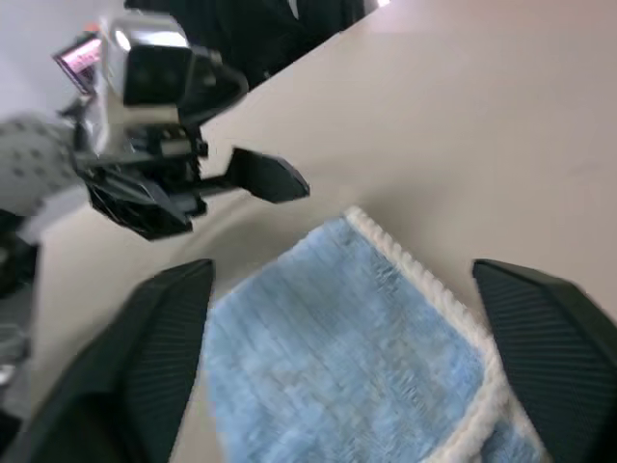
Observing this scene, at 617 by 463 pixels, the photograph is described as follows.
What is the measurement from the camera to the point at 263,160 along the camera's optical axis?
0.23 m

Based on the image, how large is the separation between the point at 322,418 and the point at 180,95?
191mm

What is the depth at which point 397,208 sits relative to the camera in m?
0.26

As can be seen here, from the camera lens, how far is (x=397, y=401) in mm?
168

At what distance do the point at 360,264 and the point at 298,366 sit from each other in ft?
0.23

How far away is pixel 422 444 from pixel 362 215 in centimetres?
14.8

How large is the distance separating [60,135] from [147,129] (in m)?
0.09

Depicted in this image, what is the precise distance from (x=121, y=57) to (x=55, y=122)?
12.1cm

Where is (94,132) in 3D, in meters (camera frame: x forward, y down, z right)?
(0.231, -0.061, -0.127)

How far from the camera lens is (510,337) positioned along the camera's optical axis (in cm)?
8.4

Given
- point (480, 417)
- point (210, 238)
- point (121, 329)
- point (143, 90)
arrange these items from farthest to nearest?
point (210, 238)
point (143, 90)
point (480, 417)
point (121, 329)

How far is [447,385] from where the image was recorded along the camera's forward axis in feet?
0.54

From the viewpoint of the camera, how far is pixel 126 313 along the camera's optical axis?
68 mm

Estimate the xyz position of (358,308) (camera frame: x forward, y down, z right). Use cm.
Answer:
(21.3, 4.2, 3.1)

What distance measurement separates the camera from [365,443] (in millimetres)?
161

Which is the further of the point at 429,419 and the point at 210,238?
the point at 210,238

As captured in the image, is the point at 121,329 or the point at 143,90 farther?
the point at 143,90

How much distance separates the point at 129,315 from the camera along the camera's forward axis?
68 millimetres

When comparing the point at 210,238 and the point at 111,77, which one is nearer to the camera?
the point at 111,77

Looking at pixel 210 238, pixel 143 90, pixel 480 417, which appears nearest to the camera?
pixel 480 417

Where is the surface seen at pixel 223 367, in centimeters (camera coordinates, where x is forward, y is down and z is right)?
(22.9, 8.2, -4.8)

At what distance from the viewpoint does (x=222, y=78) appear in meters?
0.24
